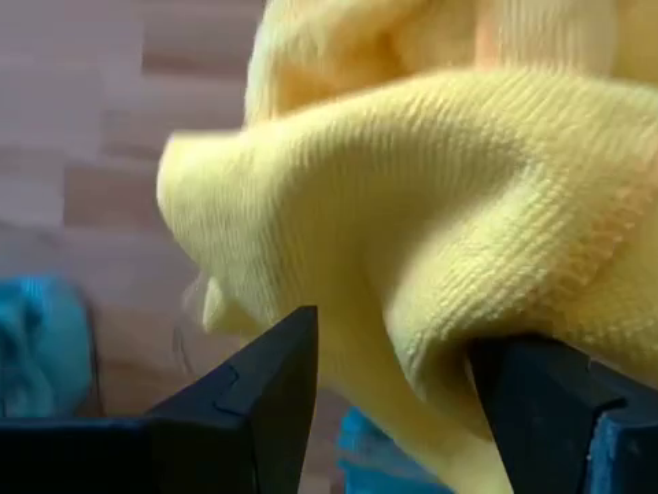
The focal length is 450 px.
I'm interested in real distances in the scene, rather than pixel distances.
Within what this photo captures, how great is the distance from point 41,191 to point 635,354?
309mm

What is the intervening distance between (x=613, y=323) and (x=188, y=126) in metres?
0.242

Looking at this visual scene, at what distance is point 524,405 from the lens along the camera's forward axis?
0.076 m

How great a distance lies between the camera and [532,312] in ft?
0.257

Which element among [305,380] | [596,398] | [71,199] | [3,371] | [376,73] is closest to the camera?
[596,398]

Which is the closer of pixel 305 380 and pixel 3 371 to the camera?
pixel 305 380

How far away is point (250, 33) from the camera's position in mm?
254

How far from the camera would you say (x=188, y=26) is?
26.0 cm

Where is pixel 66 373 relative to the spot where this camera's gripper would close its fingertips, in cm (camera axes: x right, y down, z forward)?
(-16.9, 5.4, 15.7)

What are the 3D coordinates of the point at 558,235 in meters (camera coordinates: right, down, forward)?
(0.041, -0.002, 0.076)

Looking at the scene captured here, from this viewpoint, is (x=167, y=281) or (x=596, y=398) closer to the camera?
(x=596, y=398)

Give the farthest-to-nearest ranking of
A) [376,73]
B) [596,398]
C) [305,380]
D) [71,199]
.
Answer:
1. [71,199]
2. [376,73]
3. [305,380]
4. [596,398]

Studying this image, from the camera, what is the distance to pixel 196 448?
0.144 ft

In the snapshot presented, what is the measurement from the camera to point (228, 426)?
55mm

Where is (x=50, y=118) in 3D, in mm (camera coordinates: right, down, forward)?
(-166, -77, 275)

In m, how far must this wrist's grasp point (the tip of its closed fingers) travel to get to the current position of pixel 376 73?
0.072

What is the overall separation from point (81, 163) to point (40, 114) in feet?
0.129

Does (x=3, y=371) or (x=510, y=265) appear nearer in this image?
(x=510, y=265)

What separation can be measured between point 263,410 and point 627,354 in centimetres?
6.6

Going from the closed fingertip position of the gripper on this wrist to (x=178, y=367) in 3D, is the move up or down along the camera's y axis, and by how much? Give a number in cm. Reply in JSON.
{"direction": "down", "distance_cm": 5.3}

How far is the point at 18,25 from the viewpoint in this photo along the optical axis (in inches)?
10.83

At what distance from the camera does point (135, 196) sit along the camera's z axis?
0.269 metres

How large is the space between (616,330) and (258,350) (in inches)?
2.58

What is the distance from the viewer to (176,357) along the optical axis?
0.886 ft

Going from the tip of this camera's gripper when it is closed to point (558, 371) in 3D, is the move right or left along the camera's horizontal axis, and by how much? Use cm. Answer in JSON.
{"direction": "right", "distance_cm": 1.9}

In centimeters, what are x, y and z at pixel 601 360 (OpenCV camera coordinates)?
(5.1, 2.1, 8.0)
